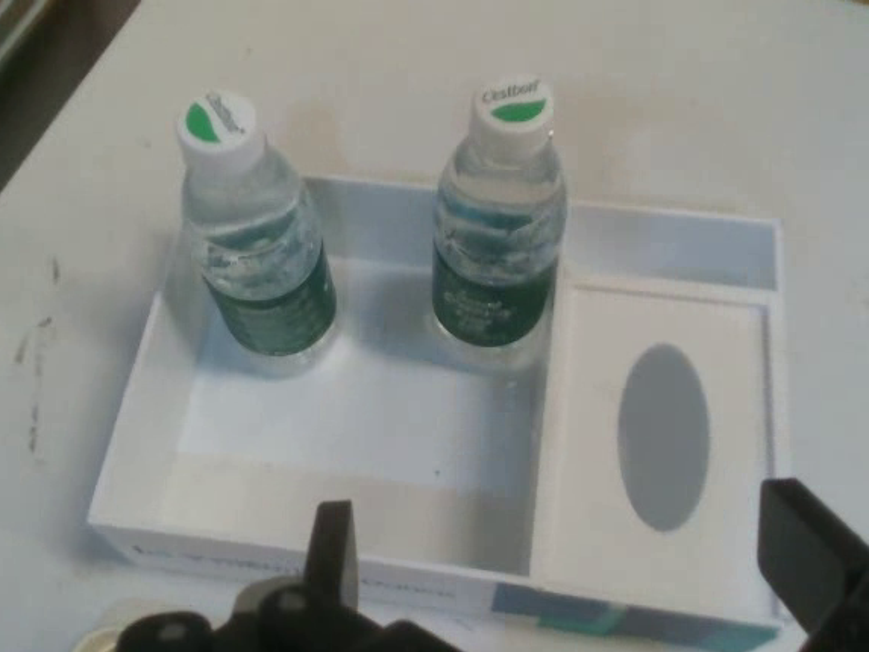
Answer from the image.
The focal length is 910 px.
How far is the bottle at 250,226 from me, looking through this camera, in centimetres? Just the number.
38.6

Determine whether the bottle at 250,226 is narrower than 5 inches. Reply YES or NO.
YES

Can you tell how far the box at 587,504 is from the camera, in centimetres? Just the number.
40.4

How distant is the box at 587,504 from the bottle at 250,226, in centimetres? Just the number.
18.9

